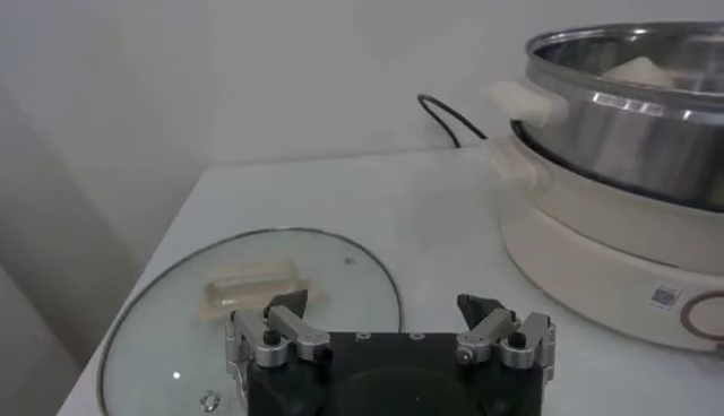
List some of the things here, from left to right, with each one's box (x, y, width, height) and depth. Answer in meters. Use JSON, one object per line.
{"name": "glass lid", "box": [97, 228, 306, 188], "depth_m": 0.331}
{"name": "stainless steel steamer pot", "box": [514, 23, 210, 190], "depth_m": 0.259}

